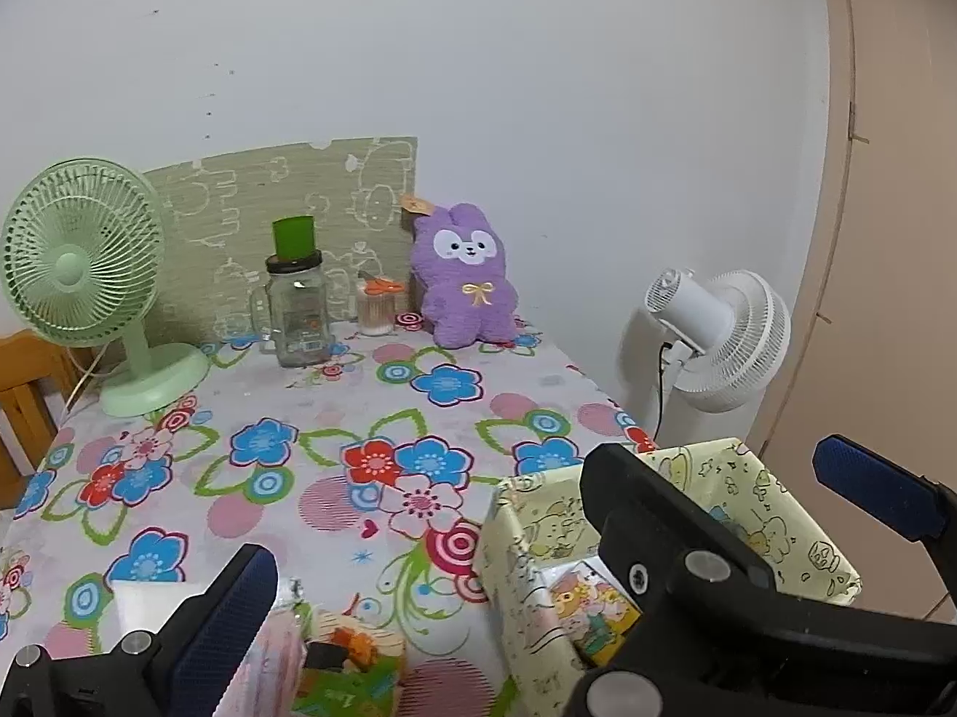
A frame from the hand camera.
Question: Measure the width of the purple plush from the image. In millimeters, please. Return JSON.
Answer: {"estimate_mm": 113}

Question: Compute the depth of the purple plush in camera coordinates. In millimeters, please. Return JSON.
Answer: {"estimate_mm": 579}

Question: Depth to the green fan, please. In millimeters, please. Return JSON.
Answer: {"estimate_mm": 299}

